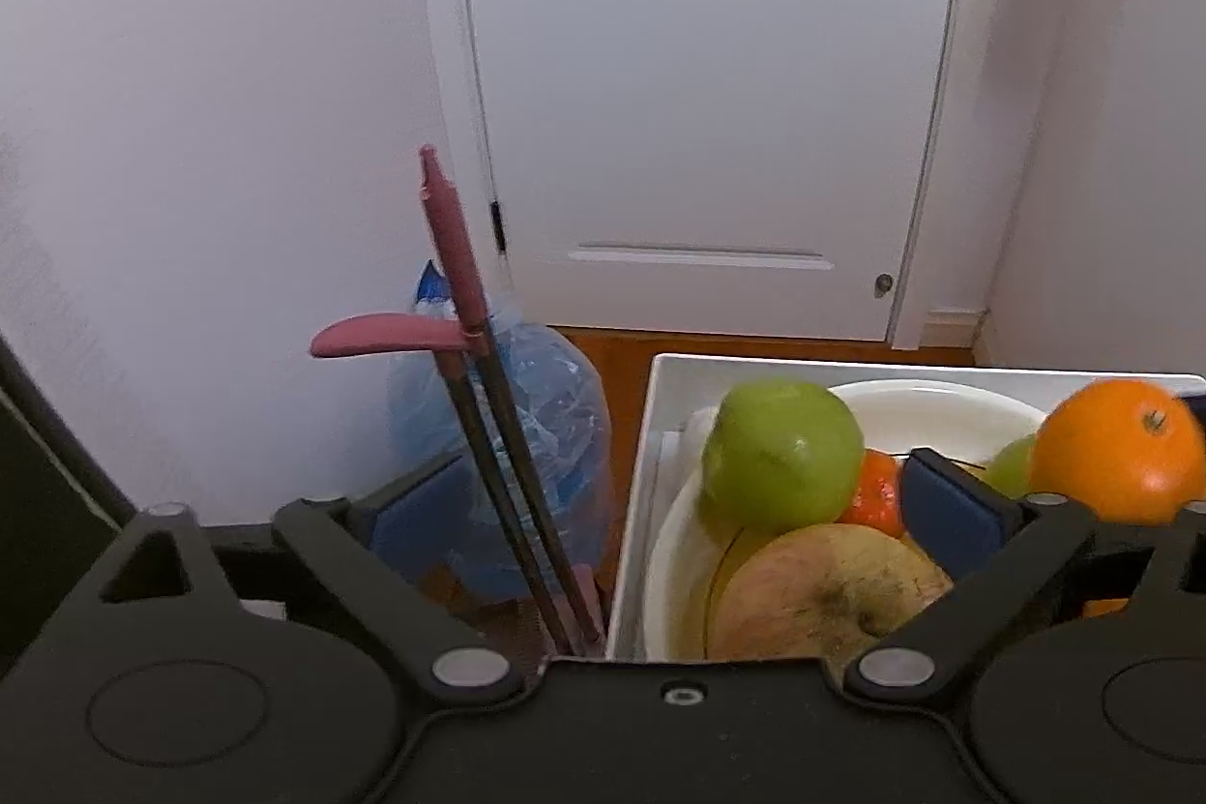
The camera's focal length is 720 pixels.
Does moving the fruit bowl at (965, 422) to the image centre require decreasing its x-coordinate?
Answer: yes
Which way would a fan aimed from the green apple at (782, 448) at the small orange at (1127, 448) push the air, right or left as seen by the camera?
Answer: right
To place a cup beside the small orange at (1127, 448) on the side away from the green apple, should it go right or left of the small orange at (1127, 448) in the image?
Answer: right
